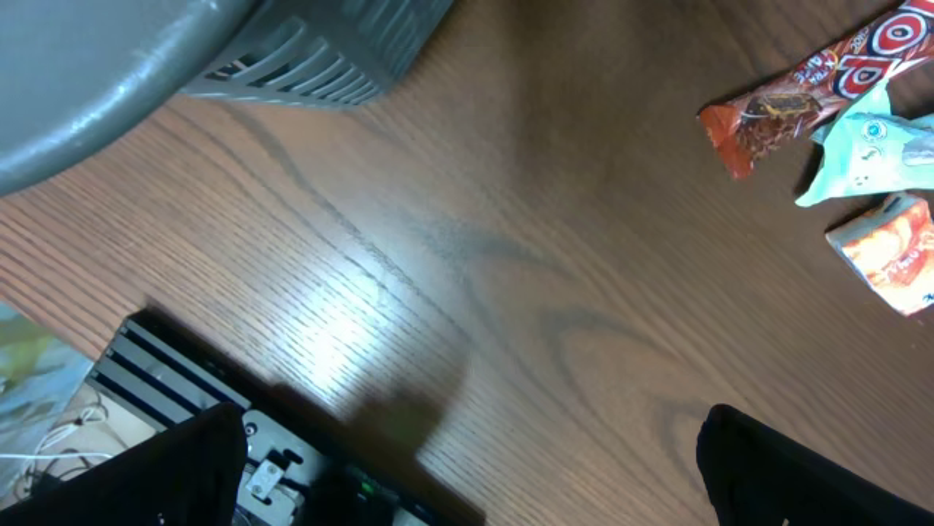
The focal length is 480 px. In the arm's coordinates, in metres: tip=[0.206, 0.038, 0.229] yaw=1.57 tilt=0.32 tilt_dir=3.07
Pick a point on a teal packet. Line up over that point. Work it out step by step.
Teal packet: at (877, 161)
Spot straight below the gripper: (460, 263)
Offset right in the image: about 0.251 m
Offset up in the image: about 0.072 m
Image right, in the arm's axes = (cos(yaw), sin(yaw)) = (cos(1.57), sin(1.57)) = (0.001, 1.000)
Image up, in the arm's axes = (-sin(yaw), cos(yaw)) = (-1.000, 0.001)
Move = offset right * image right + offset up * image up = 0.251 * (0.001, 1.000) + 0.072 * (-1.000, 0.001) = (-0.072, 0.251) m
Target = tip + move = (0.206, 0.038) + (-0.072, 0.251) = (0.134, 0.289) m
Distance to move = sqrt((-0.072)^2 + 0.251^2) = 0.261 m
Lined up before the move (within 0.02 m)? 0.261 >= 0.02, so no
